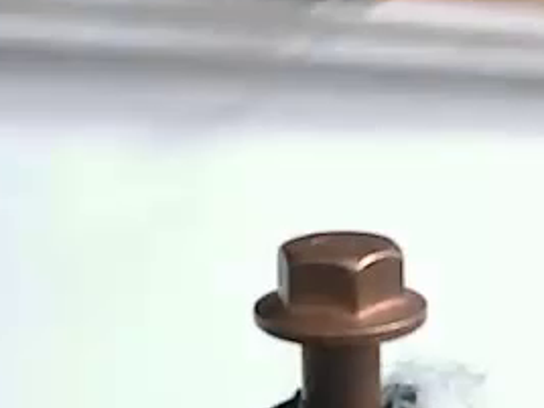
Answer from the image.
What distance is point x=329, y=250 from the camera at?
Around 0.119 m.
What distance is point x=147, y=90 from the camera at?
Around 0.482 m.
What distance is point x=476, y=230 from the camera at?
Around 0.565 m.
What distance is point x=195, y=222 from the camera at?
Around 0.508 m.
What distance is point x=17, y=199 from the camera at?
Around 0.482 m.
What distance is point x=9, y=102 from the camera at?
Around 0.471 m.
